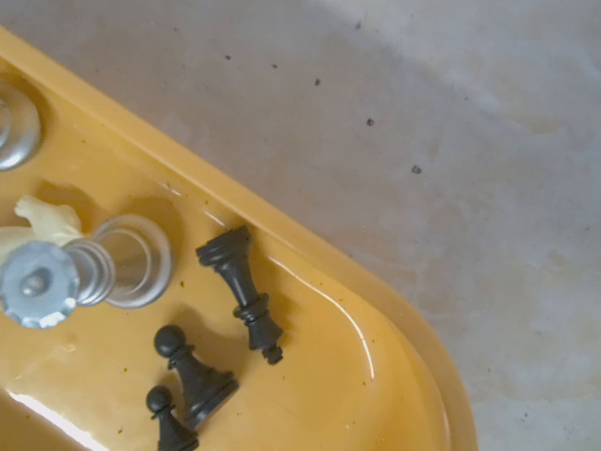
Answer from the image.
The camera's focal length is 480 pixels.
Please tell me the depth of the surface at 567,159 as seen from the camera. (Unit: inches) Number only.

6.9

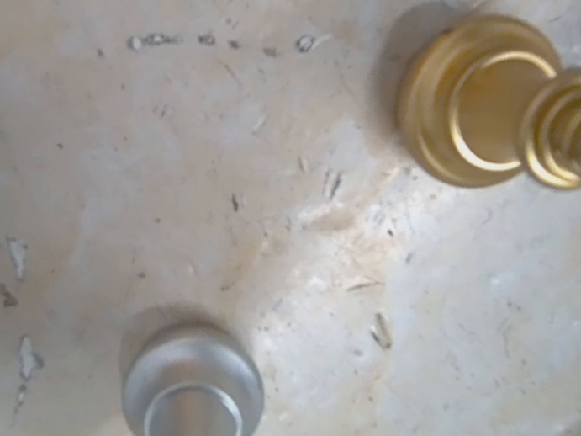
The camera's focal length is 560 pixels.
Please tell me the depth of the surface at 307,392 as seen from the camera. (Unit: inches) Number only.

5.1

